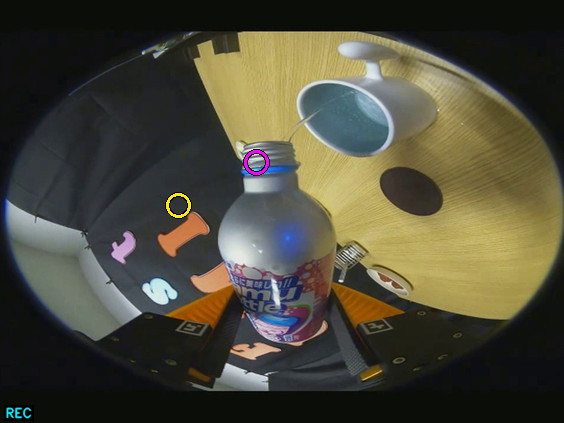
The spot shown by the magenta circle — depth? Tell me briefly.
About 8.6 cm.
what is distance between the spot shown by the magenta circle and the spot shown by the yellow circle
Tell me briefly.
Roughly 90.6 cm in a straight line.
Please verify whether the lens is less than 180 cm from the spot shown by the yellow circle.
yes
